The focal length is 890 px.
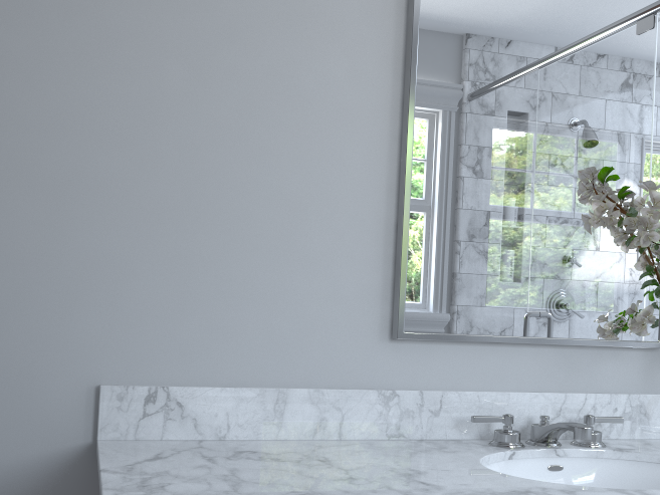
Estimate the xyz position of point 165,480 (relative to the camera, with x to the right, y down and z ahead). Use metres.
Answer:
(-0.26, 0.37, 1.43)

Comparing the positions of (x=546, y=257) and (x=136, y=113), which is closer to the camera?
(x=136, y=113)

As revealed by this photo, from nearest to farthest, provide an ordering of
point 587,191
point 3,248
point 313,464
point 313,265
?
point 313,464 < point 3,248 < point 313,265 < point 587,191

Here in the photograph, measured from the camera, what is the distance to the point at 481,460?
1.75 meters

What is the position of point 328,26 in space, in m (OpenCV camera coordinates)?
(0.00, -0.48, 1.96)

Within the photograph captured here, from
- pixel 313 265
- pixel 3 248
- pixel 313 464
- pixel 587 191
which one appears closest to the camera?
pixel 313 464

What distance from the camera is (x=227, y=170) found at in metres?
1.89

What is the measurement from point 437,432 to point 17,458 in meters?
0.87

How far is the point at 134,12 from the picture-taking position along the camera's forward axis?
1.85 meters

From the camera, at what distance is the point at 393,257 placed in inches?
77.9

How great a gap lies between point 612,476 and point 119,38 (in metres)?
1.40

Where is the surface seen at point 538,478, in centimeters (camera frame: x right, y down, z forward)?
(45, 50, 190)

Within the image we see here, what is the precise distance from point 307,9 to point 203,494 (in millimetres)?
1084

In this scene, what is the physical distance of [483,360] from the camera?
2027 mm

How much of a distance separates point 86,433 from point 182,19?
2.84 ft

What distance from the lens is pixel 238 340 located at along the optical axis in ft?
6.17

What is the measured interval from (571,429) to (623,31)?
0.97 meters

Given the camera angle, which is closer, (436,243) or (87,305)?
(87,305)

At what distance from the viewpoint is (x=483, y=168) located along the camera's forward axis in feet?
6.62

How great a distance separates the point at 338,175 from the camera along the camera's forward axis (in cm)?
195

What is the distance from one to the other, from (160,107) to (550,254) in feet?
3.06

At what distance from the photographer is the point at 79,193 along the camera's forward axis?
1.81 meters

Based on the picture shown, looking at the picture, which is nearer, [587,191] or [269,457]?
[269,457]
